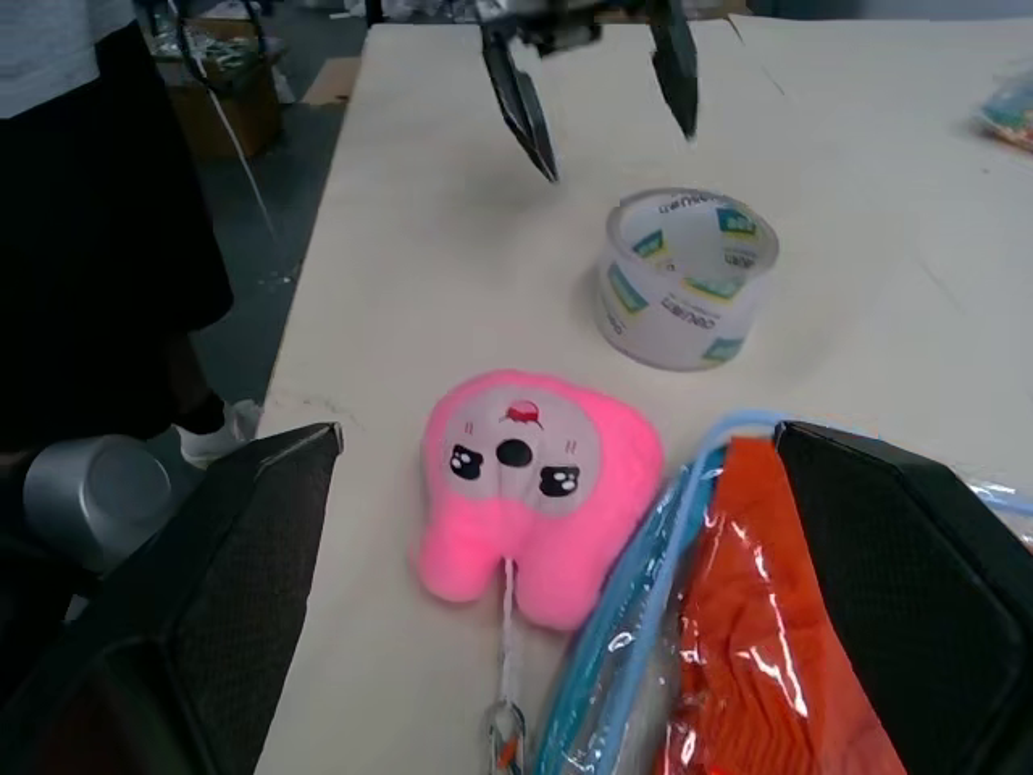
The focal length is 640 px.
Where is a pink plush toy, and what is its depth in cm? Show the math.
Pixel: (543, 472)
Edges: (425, 469), (634, 524)
Size in pixels = √((634 - 425)² + (524 - 469)²) = 216 px
Actual size ≈ 8.2 cm
Distance from the camera = focal length × actual size / size in pixels = 640 × 8.2 / 216 = 24.3 cm
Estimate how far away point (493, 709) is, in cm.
21.6
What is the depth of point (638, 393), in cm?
31.7
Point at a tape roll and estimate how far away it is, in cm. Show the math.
Pixel: (715, 238)
Edges: (667, 369), (701, 191)
Size in pixels = √((701 - 667)² + (369 - 191)²) = 181 px
Actual size ≈ 10.0 cm
Distance from the camera = focal length × actual size / size in pixels = 640 × 10.0 / 181 = 35.4 cm
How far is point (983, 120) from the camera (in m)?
0.518
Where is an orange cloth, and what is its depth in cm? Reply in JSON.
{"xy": [772, 703], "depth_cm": 19.4}
